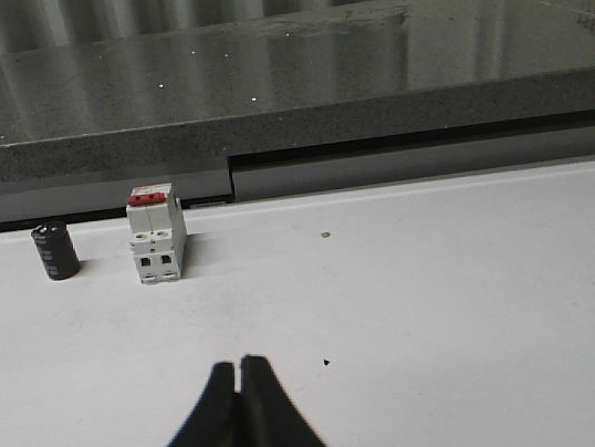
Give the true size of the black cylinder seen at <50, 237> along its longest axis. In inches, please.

2.0 in

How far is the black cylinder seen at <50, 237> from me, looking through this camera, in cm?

47.0 cm

